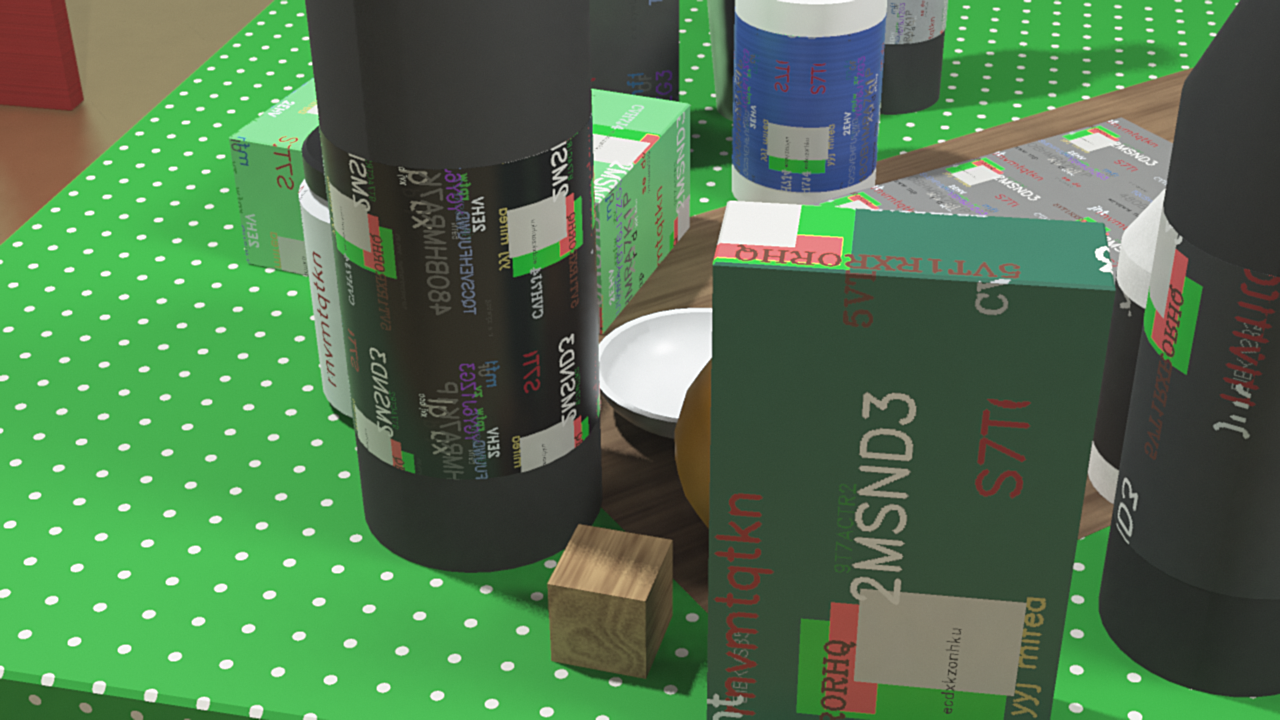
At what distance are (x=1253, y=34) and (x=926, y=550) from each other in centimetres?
16.5

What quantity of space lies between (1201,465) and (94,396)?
432 mm

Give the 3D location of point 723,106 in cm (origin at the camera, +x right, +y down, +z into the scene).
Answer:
(4.4, -13.5, 93.4)

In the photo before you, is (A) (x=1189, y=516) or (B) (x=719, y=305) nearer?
(B) (x=719, y=305)

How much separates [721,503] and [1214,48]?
0.609 ft

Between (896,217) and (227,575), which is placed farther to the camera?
(227,575)

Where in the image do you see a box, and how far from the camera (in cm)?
[897, 459], 47.6 cm

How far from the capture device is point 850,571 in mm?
498

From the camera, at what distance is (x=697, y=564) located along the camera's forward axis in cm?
61.5

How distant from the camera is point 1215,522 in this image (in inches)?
20.68

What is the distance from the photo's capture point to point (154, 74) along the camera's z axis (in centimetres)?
320.0

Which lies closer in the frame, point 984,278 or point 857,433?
point 984,278

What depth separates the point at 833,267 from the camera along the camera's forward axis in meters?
0.449

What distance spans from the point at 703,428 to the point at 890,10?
1.304 feet

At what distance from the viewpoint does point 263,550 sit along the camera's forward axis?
624mm

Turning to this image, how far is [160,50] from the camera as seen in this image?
10.821ft

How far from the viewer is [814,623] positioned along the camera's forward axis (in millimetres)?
510

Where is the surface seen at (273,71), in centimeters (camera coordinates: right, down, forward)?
(-20.8, -16.4, 99.8)
